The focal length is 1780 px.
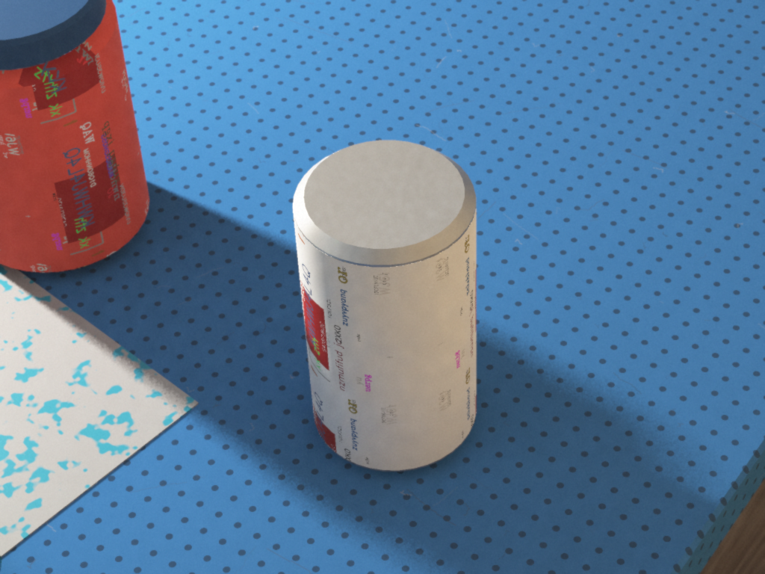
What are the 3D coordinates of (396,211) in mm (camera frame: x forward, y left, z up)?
(630, -5, 27)

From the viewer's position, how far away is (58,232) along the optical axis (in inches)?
30.10

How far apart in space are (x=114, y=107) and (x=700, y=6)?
327 millimetres

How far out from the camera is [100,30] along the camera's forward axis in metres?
0.73

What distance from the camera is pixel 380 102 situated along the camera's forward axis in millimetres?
864

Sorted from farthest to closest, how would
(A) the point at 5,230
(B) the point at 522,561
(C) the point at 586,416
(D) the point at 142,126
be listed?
(D) the point at 142,126, (A) the point at 5,230, (C) the point at 586,416, (B) the point at 522,561

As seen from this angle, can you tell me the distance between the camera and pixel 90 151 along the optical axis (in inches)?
29.28

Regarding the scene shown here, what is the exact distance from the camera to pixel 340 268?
0.62m

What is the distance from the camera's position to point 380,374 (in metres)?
0.66

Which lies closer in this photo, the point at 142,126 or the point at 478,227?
the point at 478,227

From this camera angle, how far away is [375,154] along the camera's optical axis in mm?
652

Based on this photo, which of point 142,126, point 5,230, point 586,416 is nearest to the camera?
point 586,416

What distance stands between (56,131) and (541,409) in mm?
229

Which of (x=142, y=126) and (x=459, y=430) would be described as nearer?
(x=459, y=430)

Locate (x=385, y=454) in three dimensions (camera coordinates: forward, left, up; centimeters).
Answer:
(69.0, -0.1, -6.5)

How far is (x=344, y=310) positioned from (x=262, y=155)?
0.715 ft

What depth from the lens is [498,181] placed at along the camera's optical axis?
82.0cm

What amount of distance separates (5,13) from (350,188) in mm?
172

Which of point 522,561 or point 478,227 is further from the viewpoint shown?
point 478,227

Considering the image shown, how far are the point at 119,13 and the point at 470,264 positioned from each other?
35.3cm

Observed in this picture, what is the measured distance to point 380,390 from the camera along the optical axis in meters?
0.66

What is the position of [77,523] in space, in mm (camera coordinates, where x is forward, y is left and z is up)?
(691, 119, -92)

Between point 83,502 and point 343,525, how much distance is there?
0.340 feet
